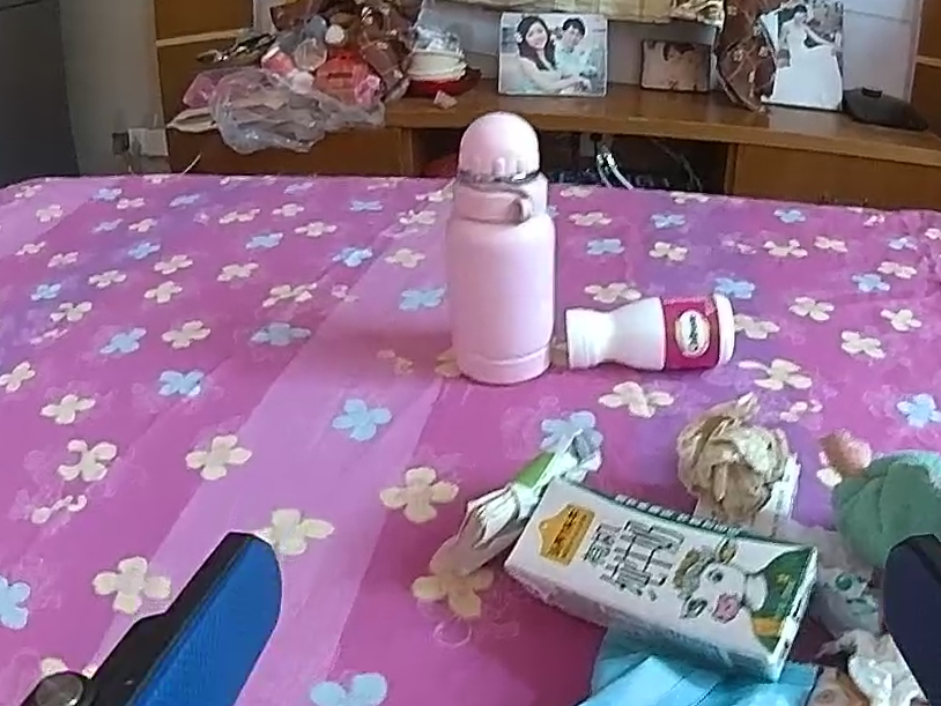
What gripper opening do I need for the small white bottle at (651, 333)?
roughly 4.6 cm

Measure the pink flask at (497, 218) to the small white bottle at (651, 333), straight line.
roughly 12.6 cm

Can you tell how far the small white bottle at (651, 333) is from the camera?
roughly 46.1 cm

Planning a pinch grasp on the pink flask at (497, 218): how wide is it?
roughly 6.5 cm

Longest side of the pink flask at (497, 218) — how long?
roughly 17.2 cm

